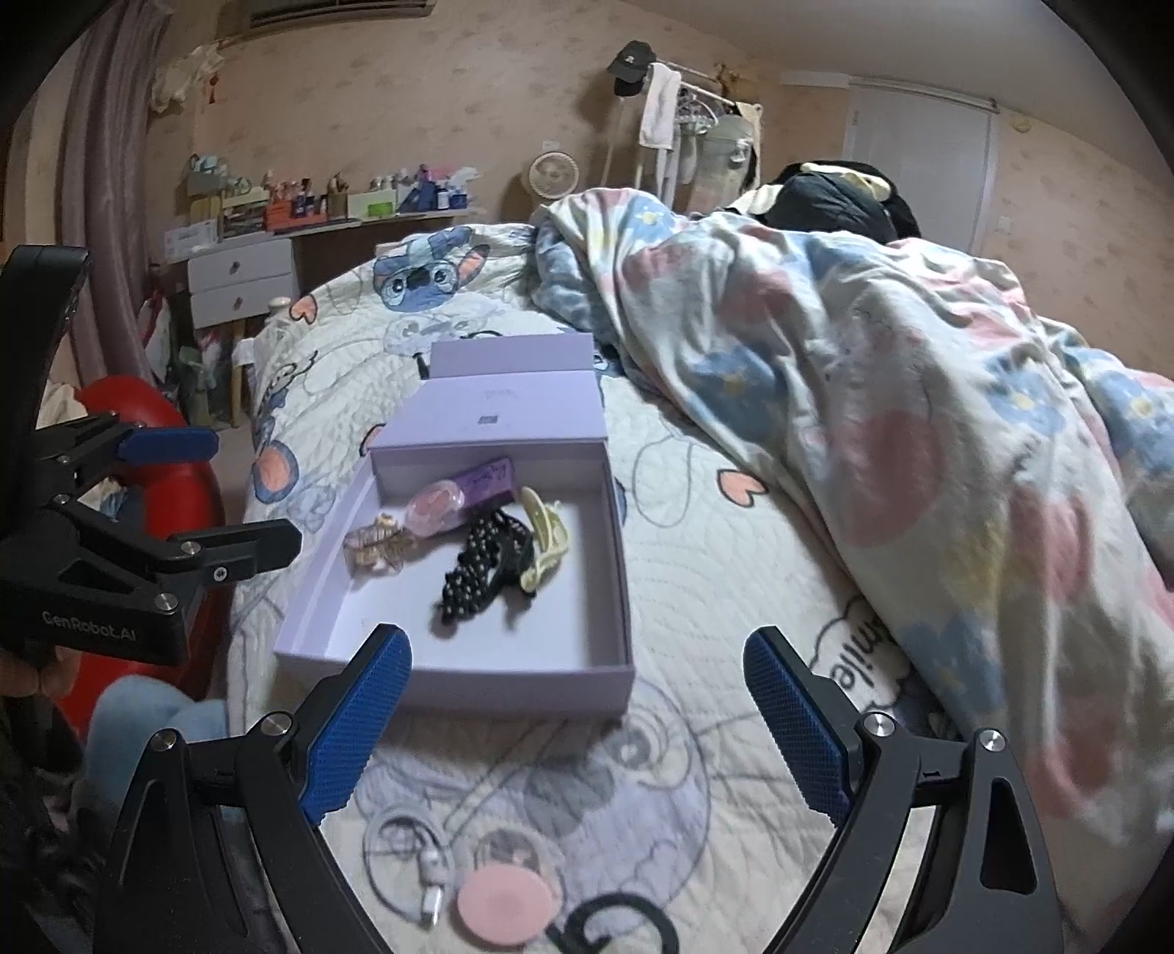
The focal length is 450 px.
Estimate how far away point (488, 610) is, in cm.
31.9
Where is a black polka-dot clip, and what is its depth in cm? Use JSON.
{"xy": [495, 558], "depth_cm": 34.2}
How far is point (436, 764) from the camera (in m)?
0.236
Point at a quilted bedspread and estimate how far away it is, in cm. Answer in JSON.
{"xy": [674, 803], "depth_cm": 23.0}
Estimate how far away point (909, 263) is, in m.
0.451
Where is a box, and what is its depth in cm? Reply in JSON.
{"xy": [519, 398], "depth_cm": 47.6}
